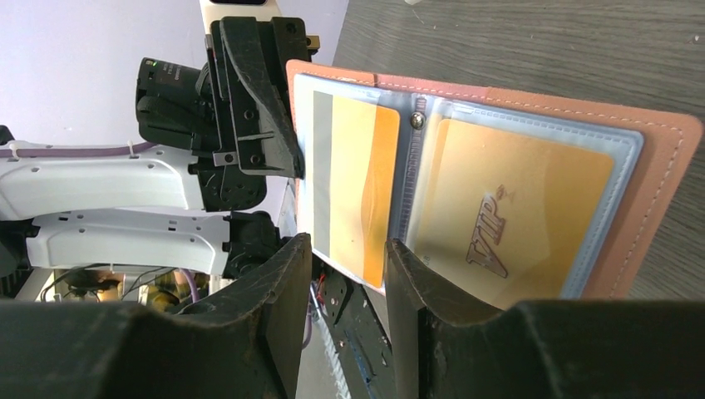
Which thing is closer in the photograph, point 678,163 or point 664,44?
point 678,163

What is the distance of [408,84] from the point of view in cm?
13.5

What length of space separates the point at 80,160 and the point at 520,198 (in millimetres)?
376

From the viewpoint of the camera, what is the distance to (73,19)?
53.4 cm

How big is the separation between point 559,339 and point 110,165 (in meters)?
0.389

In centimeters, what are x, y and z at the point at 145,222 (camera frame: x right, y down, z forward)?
(-24.0, 2.5, 41.1)

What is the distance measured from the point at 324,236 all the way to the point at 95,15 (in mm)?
598

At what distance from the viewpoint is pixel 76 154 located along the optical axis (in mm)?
334

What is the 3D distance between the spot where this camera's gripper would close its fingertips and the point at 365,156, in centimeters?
3.6

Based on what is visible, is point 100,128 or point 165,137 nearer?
point 165,137

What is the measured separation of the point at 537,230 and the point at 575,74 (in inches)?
5.68

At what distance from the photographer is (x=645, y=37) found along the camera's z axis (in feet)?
0.585

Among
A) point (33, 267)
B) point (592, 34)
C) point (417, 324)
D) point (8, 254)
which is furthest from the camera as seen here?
point (33, 267)

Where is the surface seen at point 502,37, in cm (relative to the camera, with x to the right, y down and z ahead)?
(11.0, -12.2, 26.6)

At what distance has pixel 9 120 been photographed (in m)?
0.571

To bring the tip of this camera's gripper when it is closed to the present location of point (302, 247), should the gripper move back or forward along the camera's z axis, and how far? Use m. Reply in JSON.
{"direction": "back", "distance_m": 0.028}

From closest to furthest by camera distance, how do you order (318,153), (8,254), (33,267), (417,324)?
(417,324)
(318,153)
(8,254)
(33,267)

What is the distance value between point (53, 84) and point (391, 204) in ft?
2.199

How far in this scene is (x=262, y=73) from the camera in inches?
8.61

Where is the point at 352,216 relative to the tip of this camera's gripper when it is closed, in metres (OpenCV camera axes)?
(0.002, -0.009, 0.018)

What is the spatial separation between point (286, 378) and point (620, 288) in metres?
0.101

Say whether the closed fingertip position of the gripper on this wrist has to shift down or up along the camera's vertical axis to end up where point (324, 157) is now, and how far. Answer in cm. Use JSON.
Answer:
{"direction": "up", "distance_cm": 3.7}

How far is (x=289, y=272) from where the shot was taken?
98mm

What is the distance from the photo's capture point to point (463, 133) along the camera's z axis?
4.93 inches

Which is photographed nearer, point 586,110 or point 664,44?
point 586,110

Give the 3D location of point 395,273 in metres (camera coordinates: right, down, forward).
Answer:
(0.012, 0.021, 0.105)

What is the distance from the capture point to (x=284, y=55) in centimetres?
23.1
